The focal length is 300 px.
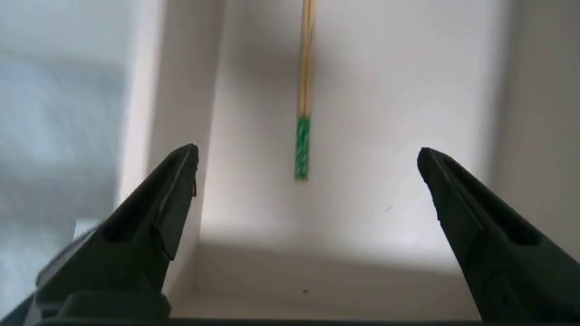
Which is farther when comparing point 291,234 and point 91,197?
point 91,197

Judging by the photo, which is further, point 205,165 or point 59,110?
point 59,110

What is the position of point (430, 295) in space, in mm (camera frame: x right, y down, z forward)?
(162, 152, 334)

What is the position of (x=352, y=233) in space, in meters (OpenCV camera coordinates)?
(0.073, 0.083, 0.344)

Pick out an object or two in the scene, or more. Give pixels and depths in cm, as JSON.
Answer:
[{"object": "chopsticks", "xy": [304, 91], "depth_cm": 33.5}]

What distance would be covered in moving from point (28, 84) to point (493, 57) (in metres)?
0.94

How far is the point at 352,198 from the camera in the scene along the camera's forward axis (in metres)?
0.35

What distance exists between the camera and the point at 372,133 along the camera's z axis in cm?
33.5

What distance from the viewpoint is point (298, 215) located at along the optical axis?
34.8 centimetres

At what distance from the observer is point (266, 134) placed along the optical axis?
0.34m

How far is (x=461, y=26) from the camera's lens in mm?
317

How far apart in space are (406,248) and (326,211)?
0.328 feet

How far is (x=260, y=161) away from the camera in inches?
13.66

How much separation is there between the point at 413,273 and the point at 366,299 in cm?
6.2

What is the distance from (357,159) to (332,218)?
7.5cm

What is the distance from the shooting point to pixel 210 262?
346 mm

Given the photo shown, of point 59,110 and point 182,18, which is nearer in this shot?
point 182,18

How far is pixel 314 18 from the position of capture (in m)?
0.33
